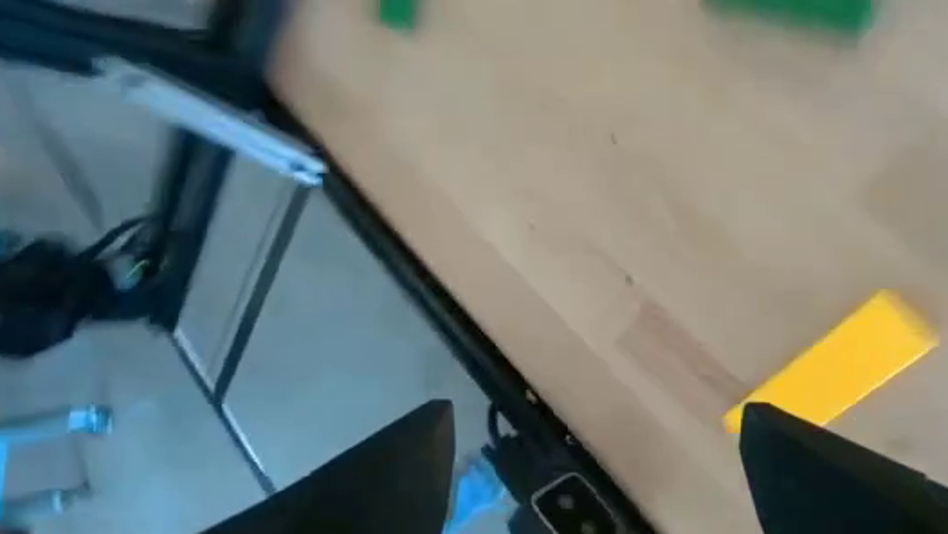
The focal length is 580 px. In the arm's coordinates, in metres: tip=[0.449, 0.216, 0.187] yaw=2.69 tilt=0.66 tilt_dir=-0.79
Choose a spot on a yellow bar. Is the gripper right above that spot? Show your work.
Yellow bar: at (833, 367)
Spot straight below the gripper: (824, 311)
Gap right in the image ~ 0.008 m
Gap up in the image ~ -0.023 m
Image right, in the arm's axes = (cos(yaw), sin(yaw)) = (cos(2.69), sin(2.69)) = (-0.900, 0.436)
Image up, in the arm's axes = (-sin(yaw), cos(yaw)) = (-0.436, -0.900)
Move = gap right * image right + gap up * image up = 0.008 * (-0.900, 0.436) + (-0.023) * (-0.436, -0.900) = (0.003, 0.024) m
Goal = tip + move = (0.449, 0.216) + (0.003, 0.024) = (0.452, 0.240) m
Distance to move = sqrt(0.003**2 + 0.024**2) = 0.024 m
Lined up (within 0.02 m)? 0.024 >= 0.02, so no
